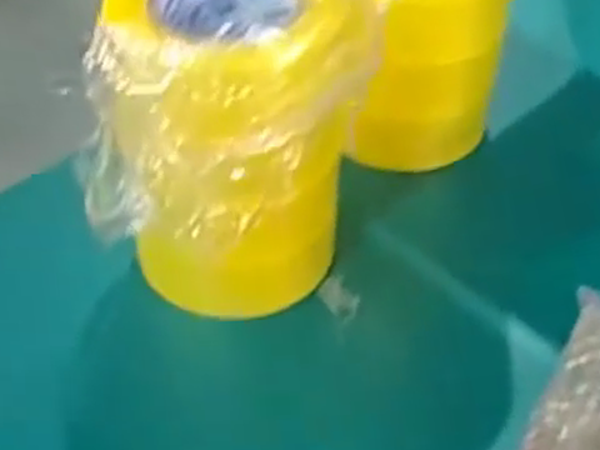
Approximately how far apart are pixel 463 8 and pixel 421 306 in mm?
203

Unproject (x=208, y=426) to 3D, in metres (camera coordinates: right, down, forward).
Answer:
(-0.054, 0.119, 0.557)

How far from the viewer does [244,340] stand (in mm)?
598

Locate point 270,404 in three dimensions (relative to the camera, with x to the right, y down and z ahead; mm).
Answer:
(-18, 108, 571)

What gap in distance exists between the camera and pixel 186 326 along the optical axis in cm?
59.8

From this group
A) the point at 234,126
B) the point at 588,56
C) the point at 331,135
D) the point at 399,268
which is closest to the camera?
the point at 234,126

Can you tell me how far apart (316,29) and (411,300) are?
21.5cm

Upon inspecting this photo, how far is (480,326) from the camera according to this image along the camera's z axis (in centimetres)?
60.3

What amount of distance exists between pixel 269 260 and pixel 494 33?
9.26 inches

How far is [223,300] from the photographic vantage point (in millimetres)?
593

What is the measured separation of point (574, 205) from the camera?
0.686m

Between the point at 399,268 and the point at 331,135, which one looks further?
the point at 399,268

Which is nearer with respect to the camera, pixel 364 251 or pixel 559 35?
pixel 364 251

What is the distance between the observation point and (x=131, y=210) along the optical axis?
48.6 centimetres

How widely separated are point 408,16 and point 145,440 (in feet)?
1.038

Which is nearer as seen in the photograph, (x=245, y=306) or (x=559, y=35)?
(x=245, y=306)

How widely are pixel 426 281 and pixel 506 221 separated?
0.294 feet

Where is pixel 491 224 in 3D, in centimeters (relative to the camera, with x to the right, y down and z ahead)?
(13.7, 0.0, 67.8)

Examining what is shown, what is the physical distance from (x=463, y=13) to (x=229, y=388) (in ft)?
0.964

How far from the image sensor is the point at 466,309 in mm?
612

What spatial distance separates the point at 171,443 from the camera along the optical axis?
54.4 cm

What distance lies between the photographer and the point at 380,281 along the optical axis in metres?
0.627

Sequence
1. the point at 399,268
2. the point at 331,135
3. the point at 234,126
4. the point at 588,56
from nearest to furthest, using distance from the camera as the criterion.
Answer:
the point at 234,126
the point at 331,135
the point at 399,268
the point at 588,56
